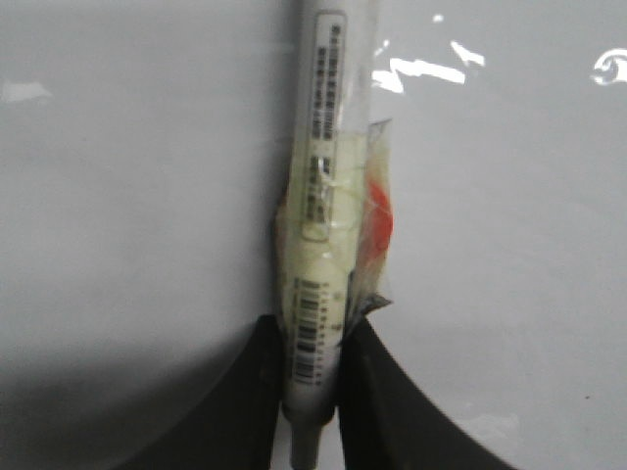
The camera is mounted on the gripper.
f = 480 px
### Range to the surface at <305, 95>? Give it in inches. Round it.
4 inches

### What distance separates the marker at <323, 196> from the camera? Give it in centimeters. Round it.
9 centimeters

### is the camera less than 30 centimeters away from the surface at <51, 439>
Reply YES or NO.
YES

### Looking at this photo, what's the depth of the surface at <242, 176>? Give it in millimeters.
120 millimeters

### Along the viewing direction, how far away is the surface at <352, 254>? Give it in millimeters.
100 millimeters

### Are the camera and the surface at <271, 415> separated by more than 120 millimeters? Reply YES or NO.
NO

